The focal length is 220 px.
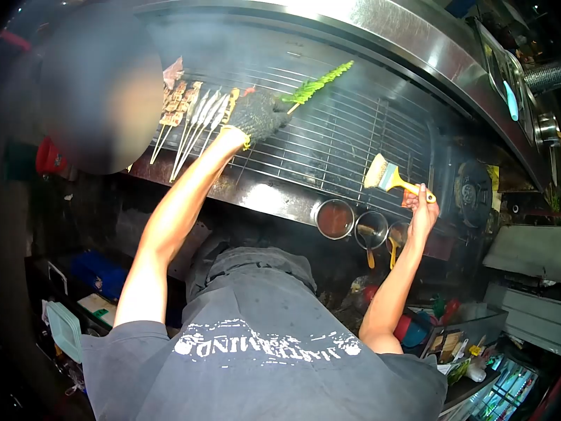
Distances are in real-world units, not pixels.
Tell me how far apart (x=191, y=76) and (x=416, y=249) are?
0.859 metres

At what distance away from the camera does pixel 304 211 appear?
76.9 centimetres

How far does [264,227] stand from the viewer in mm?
1507

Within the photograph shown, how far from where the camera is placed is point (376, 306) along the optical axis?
0.441 m

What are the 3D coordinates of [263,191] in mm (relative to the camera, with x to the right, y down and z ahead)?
(-58, -66, 743)

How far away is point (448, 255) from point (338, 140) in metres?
0.847

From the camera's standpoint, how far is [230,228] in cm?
147.6

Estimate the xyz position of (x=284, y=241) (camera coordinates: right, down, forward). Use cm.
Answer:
(2.9, 22.4, 153.7)

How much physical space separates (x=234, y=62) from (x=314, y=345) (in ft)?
2.268

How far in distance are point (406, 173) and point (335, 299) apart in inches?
50.75

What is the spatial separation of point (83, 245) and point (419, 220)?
82.53 inches

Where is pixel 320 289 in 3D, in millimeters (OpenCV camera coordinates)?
(317, 616, 1591)

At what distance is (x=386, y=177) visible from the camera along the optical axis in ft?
1.637

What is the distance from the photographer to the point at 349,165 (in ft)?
2.206

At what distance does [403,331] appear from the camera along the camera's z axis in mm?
1355

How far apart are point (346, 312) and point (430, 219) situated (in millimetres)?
1409

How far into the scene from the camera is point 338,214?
0.982 metres

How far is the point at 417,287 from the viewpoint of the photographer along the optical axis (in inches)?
60.18
